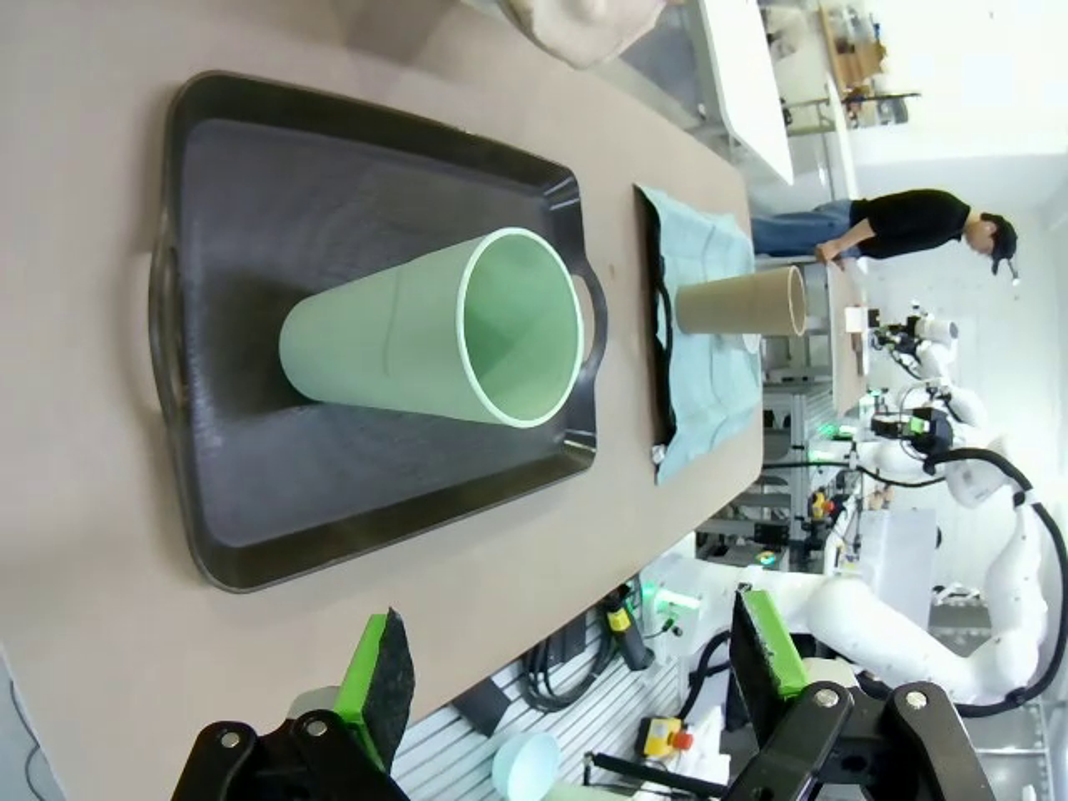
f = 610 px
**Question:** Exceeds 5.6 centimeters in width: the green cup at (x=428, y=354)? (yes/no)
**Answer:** yes

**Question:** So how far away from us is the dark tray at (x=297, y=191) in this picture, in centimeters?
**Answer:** 34.0 centimeters

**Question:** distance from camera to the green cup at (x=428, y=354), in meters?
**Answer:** 0.240 meters

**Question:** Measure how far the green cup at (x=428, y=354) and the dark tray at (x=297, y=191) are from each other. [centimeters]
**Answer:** 18.3 centimeters

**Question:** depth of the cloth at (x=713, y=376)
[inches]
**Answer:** 34.6 inches

